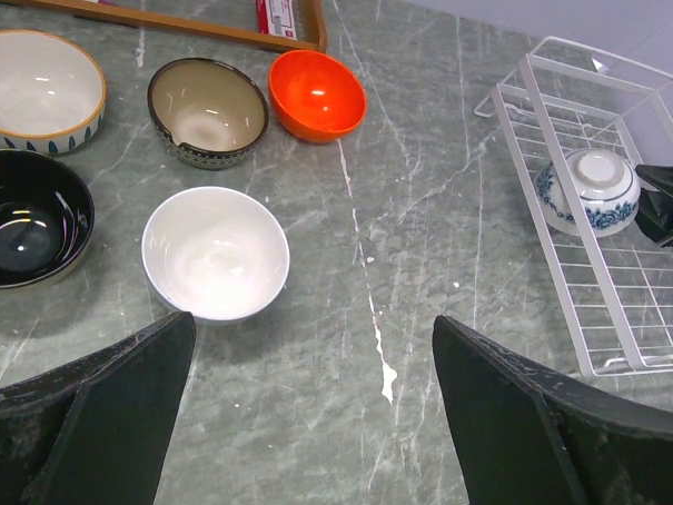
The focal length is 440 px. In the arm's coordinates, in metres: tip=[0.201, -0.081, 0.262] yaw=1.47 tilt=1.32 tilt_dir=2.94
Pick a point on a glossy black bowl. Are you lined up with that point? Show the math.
Glossy black bowl: at (22, 217)
Going straight down, the gripper lands at: (207, 408)
Offset right in the picture ~ -0.167 m
Offset up in the picture ~ 0.136 m
Picture right, in the arm's axes = (cos(yaw), sin(yaw)) = (cos(1.47), sin(1.47)) = (0.101, 0.995)
Picture up, in the arm's axes = (-sin(yaw), cos(yaw)) = (-0.995, 0.101)
Move = offset right * picture right + offset up * picture up = -0.167 * (0.101, 0.995) + 0.136 * (-0.995, 0.101) = (-0.152, -0.152) m
Goal = tip + move = (0.201, -0.081) + (-0.152, -0.152) = (0.049, -0.233) m
Length of the move = sqrt((-0.152)**2 + (-0.152)**2) = 0.215 m
Lined up (within 0.02 m)? 0.215 >= 0.02, so no
